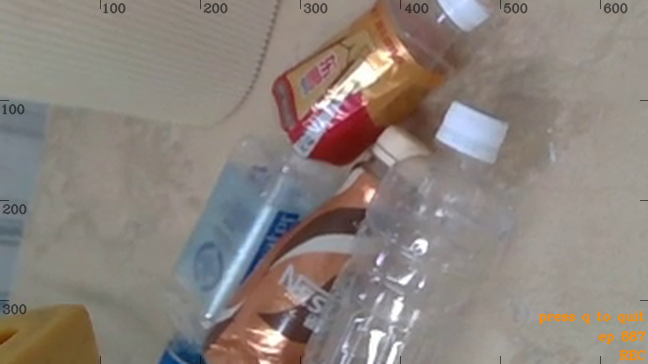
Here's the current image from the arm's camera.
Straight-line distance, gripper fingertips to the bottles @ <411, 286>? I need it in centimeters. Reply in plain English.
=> The separation between the fingertips and the bottles @ <411, 286> measures 24.5 cm.
